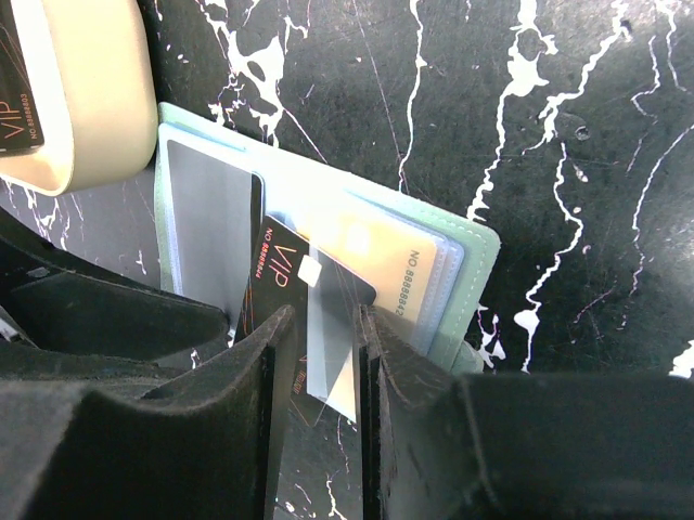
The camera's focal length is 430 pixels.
Q: The spot at x=102, y=258 is how far from the camera (millimetres)?
A: 277
Q: distance camera the spot at x=132, y=43
I need it in millimetres.
A: 167
Q: Of the spot at x=123, y=467 and the spot at x=514, y=204, which is a longer way from the camera?
A: spot at x=514, y=204
Q: Along the viewing direction, how far away is the spot at x=248, y=199 (millimetres)?
A: 164
Q: Depth of the spot at x=208, y=54 from the viewer (millimetres)?
A: 164
Q: Not the pixel distance, the real one: how far is the spot at x=514, y=204 from the spot at x=102, y=258 (millimetres)?
A: 261
Q: Camera distance of the spot at x=322, y=369 (millimetres)?
A: 175
